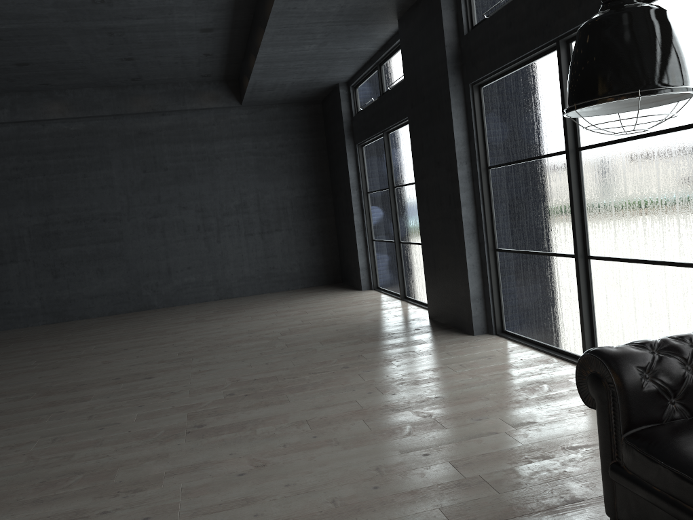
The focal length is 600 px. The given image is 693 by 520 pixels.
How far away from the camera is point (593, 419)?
3876mm

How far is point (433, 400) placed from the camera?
4.61 metres

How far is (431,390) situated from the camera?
4.86 metres

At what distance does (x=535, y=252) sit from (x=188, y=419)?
3.40m

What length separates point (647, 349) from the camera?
2.64m

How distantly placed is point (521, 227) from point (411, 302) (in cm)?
351

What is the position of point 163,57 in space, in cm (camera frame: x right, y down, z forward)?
(-299, -332, 983)

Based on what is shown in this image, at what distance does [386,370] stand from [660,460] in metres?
3.39

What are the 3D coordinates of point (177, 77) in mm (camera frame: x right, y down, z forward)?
(-3152, -3412, 11191)

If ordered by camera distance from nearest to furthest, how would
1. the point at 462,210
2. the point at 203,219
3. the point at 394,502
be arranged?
the point at 394,502 → the point at 462,210 → the point at 203,219

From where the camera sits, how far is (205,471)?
3760mm

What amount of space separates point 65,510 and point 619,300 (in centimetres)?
400

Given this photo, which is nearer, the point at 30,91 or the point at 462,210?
the point at 462,210

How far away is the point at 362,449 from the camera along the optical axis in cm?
383

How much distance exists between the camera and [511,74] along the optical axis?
5.63 metres

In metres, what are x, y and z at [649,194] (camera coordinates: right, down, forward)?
(2.07, -0.45, 4.11)

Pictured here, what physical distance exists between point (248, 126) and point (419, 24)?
5.94 metres

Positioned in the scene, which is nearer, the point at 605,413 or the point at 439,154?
the point at 605,413

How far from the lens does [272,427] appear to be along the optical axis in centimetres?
441

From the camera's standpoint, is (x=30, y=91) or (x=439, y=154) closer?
(x=439, y=154)

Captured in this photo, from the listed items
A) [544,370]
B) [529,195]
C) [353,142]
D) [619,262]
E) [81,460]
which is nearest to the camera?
[81,460]

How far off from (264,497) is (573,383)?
8.43 ft

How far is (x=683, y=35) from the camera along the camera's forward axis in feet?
12.0
